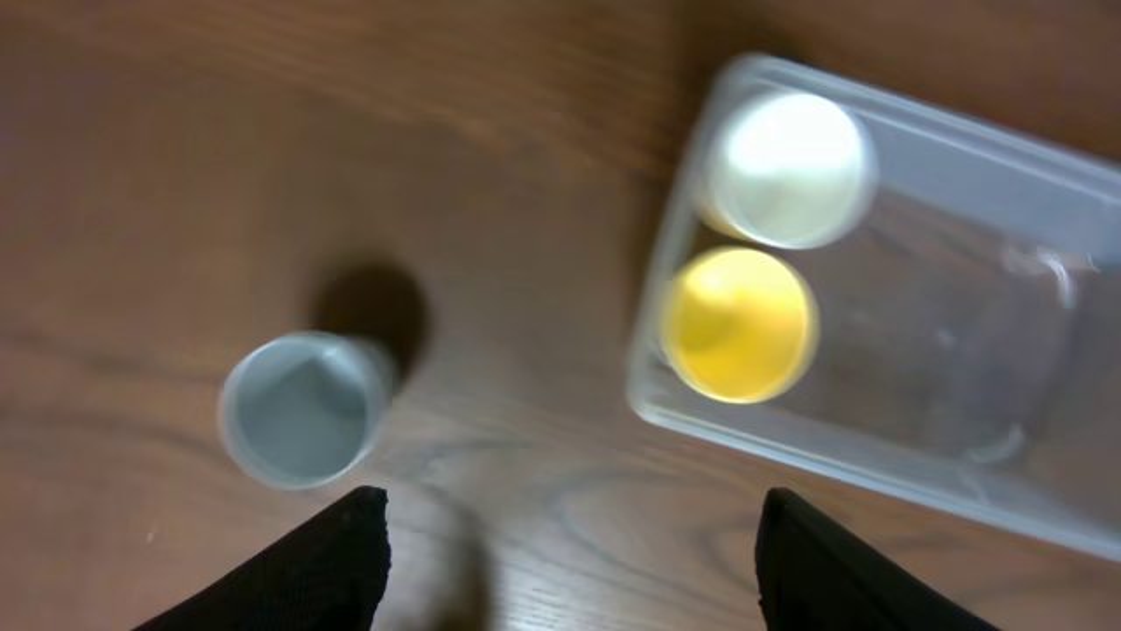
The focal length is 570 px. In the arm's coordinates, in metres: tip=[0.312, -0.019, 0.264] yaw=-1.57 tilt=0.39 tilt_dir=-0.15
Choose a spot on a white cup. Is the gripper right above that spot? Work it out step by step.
White cup: at (792, 160)
Spot straight below the gripper: (536, 338)
Offset right in the picture ≈ 0.124 m
Offset up in the picture ≈ 0.099 m
Picture right, in the arm's axes = (cos(yaw), sin(yaw)) = (cos(-1.57), sin(-1.57)) = (0.001, -1.000)
Picture up, in the arm's axes = (-sin(yaw), cos(yaw)) = (1.000, 0.001)
Move = offset right · picture right + offset up · picture up = 0.124 · (0.001, -1.000) + 0.099 · (1.000, 0.001) = (0.099, -0.124) m
Target = tip + move = (0.312, -0.019) + (0.099, -0.124) = (0.411, -0.143) m
Distance to move = √(0.099² + (-0.124)²) = 0.159 m
Lined up (within 0.02 m)? 0.159 ≥ 0.02, so no
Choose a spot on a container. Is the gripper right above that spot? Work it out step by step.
Container: at (951, 404)
Spot straight below the gripper: (536, 338)
Offset right in the picture ≈ 0.284 m
Offset up in the picture ≈ -0.043 m
Picture right, in the arm's axes = (cos(yaw), sin(yaw)) = (cos(-1.57), sin(-1.57)) = (0.001, -1.000)
Picture up, in the arm's axes = (-sin(yaw), cos(yaw)) = (1.000, 0.001)
Move = offset right · picture right + offset up · picture up = 0.284 · (0.001, -1.000) + (-0.043) · (1.000, 0.001) = (-0.043, -0.284) m
Target = tip + move = (0.312, -0.019) + (-0.043, -0.284) = (0.269, -0.303) m
Distance to move = √((-0.043)² + (-0.284)²) = 0.287 m
Lined up (within 0.02 m)? 0.287 ≥ 0.02, so no
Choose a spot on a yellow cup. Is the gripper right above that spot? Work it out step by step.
Yellow cup: at (741, 307)
Spot straight below the gripper: (536, 338)
Offset right in the picture ≈ 0.112 m
Offset up in the picture ≈ 0.024 m
Picture right, in the arm's axes = (cos(yaw), sin(yaw)) = (cos(-1.57), sin(-1.57)) = (0.001, -1.000)
Picture up, in the arm's axes = (-sin(yaw), cos(yaw)) = (1.000, 0.001)
Move = offset right · picture right + offset up · picture up = 0.112 · (0.001, -1.000) + 0.024 · (1.000, 0.001) = (0.024, -0.112) m
Target = tip + move = (0.312, -0.019) + (0.024, -0.112) = (0.336, -0.131) m
Distance to move = √(0.024² + (-0.112)²) = 0.115 m
Lined up (within 0.02 m)? 0.115 ≥ 0.02, so no
